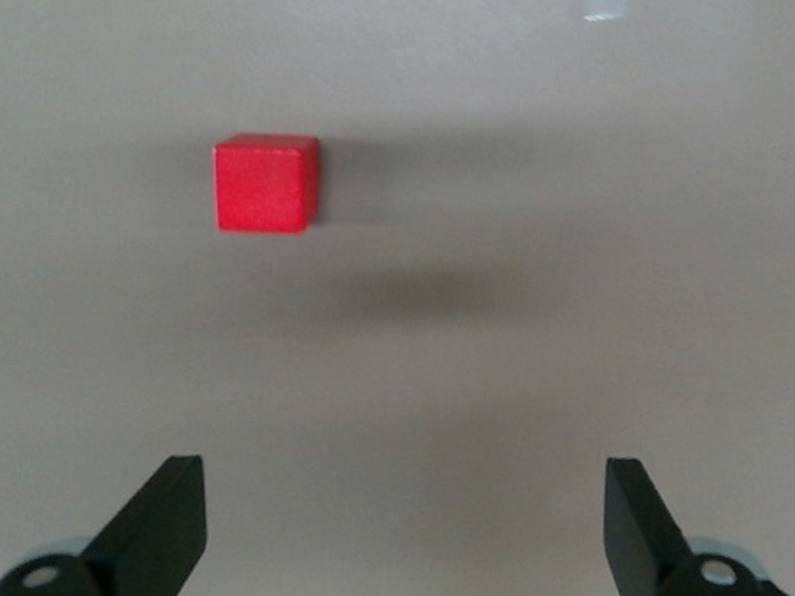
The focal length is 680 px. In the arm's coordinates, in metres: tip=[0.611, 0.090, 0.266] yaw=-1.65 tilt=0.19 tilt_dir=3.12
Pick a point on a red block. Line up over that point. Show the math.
Red block: at (265, 174)
Spot straight below the gripper: (427, 196)
Error right in the picture ≈ -0.087 m
Error up in the picture ≈ 0.027 m
Picture right, in the arm's axes = (cos(yaw), sin(yaw)) = (cos(-1.65), sin(-1.65)) = (-0.079, -0.997)
Picture up, in the arm's axes = (-sin(yaw), cos(yaw)) = (0.997, -0.079)
Move = error right × picture right + error up × picture up = -0.087 × (-0.079, -0.997) + 0.027 × (0.997, -0.079) = (0.034, 0.085) m
Goal = tip + move = (0.611, 0.090) + (0.034, 0.085) = (0.645, 0.175) m
Distance to move = √(0.034² + 0.085²) = 0.092 m
Lined up before the move (within 0.02 m)? 0.092 ≥ 0.02, so no
